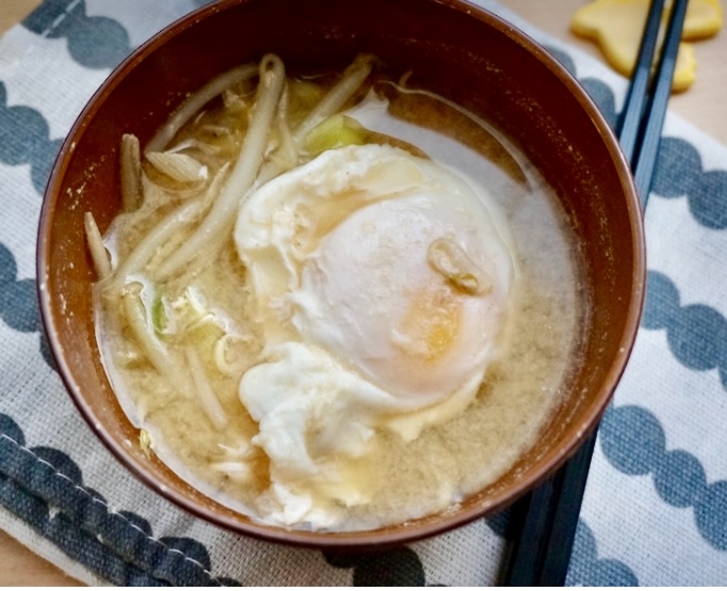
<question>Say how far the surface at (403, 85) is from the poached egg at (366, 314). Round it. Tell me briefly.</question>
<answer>roughly 6 cm</answer>
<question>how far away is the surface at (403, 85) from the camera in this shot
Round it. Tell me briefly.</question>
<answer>Roughly 29 cm from the viewpoint.</answer>
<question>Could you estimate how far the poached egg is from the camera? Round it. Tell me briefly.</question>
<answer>Around 26 cm.</answer>
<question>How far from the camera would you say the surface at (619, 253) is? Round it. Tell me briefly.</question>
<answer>26 cm.</answer>
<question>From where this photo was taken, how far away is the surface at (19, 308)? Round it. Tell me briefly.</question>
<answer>Looks like 28 cm.</answer>
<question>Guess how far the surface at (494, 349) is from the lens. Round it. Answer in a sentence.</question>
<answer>It's about 27 cm away.</answer>
